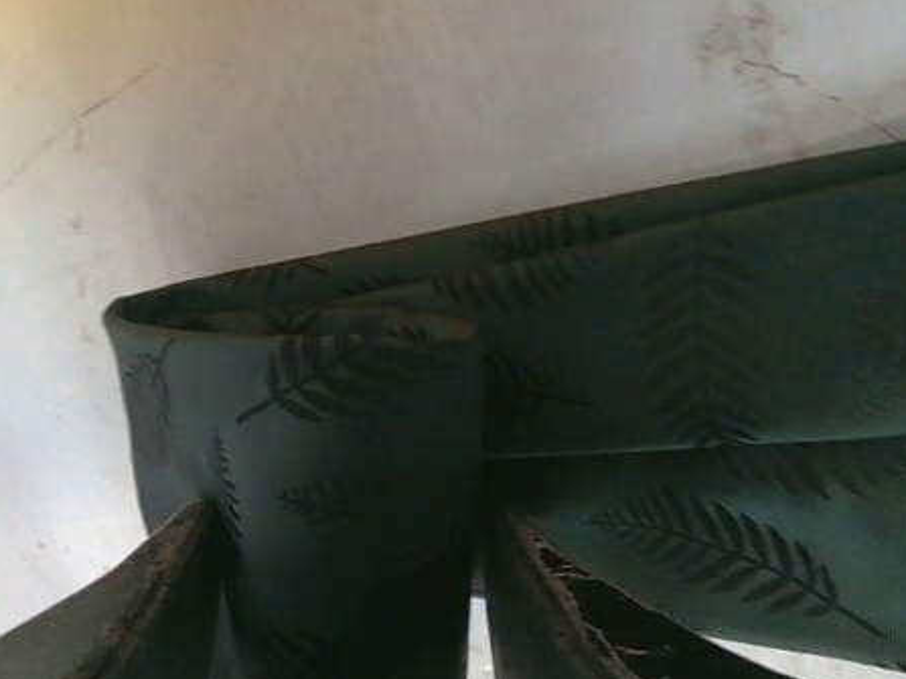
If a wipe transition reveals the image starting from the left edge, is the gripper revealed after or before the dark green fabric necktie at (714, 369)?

Before

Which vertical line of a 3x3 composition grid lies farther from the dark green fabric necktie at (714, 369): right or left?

Left

